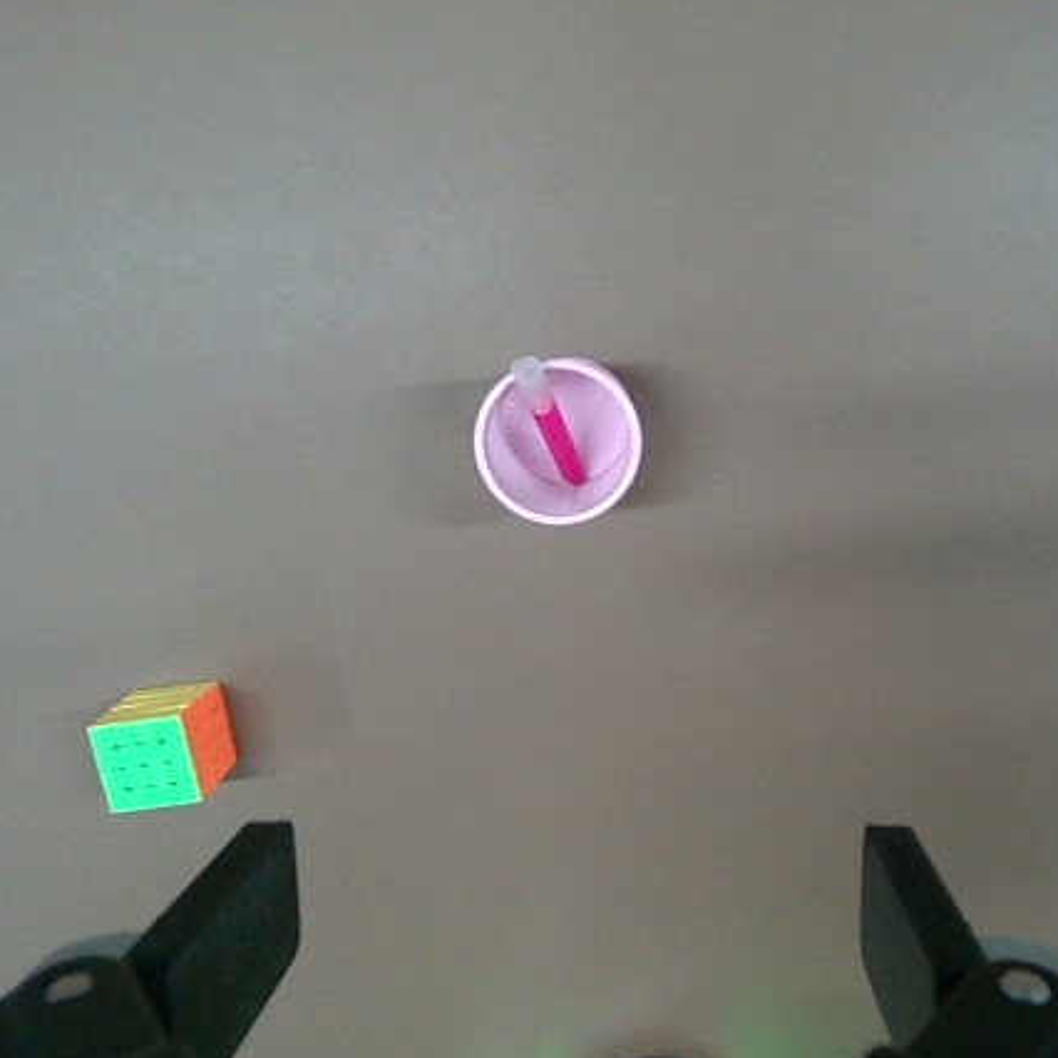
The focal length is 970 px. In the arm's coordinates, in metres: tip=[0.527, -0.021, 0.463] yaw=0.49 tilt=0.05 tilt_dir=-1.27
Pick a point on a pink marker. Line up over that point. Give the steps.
Pink marker: pixel (525, 371)
Where the gripper would land: (632, 514)
Gap right in the picture ~ -0.052 m
Gap up in the picture ~ 0.092 m
Picture right, in the arm's axes = (cos(yaw), sin(yaw)) = (cos(0.49), sin(0.49)) = (0.882, 0.471)
Picture up, in the arm's axes = (-sin(yaw), cos(yaw)) = (-0.471, 0.882)
Move = gap right * picture right + gap up * picture up = -0.052 * (0.882, 0.471) + 0.092 * (-0.471, 0.882) = (-0.089, 0.057) m
Goal = tip + move = (0.527, -0.021) + (-0.089, 0.057) = (0.438, 0.036) m
Length of the move = sqrt((-0.089)**2 + 0.057**2) = 0.106 m
Lined up before moving (within 0.02 m)? 0.106 >= 0.02, so no
